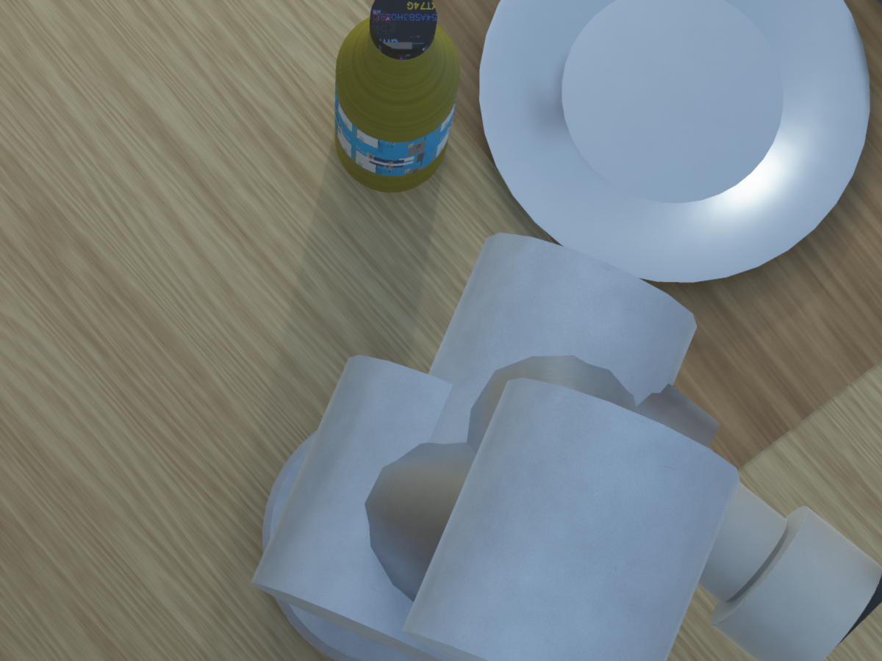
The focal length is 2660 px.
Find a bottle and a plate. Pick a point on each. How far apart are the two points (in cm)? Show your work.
Bottle: pixel (395, 95), depth ≈ 124.5 cm
Plate: pixel (675, 125), depth ≈ 141.5 cm
Difference across the image ≈ 14.6 cm
Depth difference = 141.5 − 124.5 = 17.0 cm
Total distance = √(difference across the image² + depth difference²) = √(14.6² + 17.0²) = 22.4 cm
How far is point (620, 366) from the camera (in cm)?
117.0
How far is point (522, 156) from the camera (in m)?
1.400
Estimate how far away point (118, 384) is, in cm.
138.5
